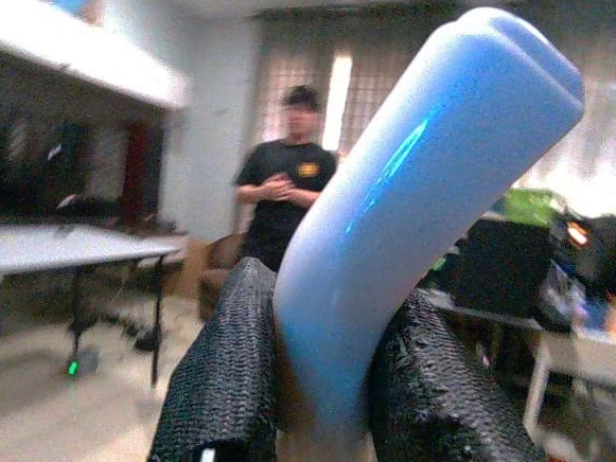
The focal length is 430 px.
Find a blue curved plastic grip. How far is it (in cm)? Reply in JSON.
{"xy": [487, 95], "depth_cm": 6.4}
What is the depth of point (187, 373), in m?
0.063
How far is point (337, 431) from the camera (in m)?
0.079
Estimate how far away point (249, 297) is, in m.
0.080
